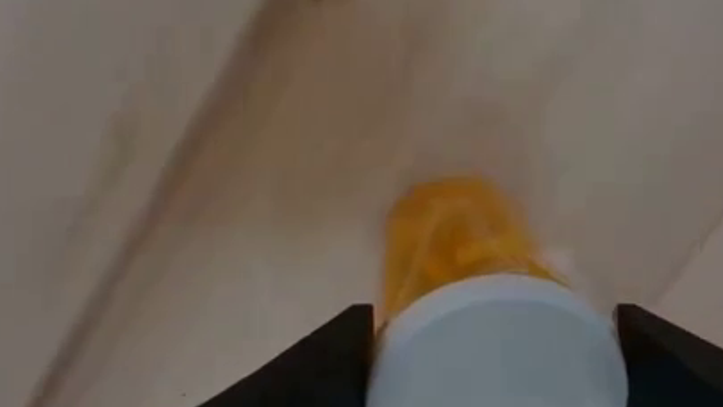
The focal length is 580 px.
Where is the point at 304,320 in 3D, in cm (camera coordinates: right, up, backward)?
(-1.6, -3.3, -16.5)

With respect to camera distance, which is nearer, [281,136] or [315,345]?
[315,345]

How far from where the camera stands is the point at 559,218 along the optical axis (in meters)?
0.159

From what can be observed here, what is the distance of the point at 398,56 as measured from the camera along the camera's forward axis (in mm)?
147

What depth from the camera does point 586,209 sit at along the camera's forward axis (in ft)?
0.521

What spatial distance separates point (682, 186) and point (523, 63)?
0.061m

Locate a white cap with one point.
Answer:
(493,384)

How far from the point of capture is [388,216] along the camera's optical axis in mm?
157

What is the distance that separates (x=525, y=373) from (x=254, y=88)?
0.096 m

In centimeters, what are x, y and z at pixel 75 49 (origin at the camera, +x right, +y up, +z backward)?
(-6.4, 3.5, -14.5)

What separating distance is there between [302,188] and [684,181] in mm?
109

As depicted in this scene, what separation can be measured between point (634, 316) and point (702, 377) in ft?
0.080

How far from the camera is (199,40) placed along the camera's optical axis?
0.475 feet

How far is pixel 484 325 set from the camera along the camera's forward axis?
9.0 centimetres

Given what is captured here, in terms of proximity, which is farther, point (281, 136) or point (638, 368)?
point (281, 136)

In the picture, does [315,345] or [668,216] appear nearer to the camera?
[315,345]

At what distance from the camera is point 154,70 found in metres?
0.146

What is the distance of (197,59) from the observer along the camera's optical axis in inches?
5.75
